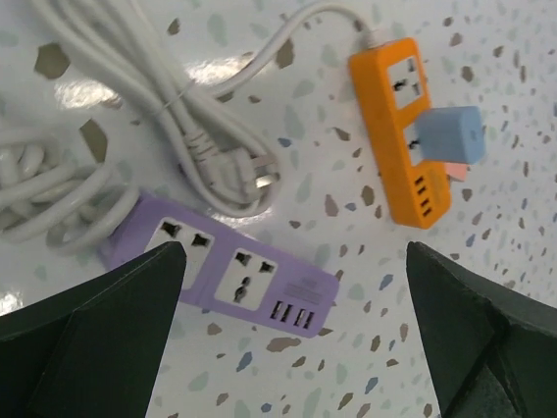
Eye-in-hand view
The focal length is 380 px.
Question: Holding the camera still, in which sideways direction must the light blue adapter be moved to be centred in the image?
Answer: left

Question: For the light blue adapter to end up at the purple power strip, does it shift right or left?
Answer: left

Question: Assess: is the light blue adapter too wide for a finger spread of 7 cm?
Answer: no

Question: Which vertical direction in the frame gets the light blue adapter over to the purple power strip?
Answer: down

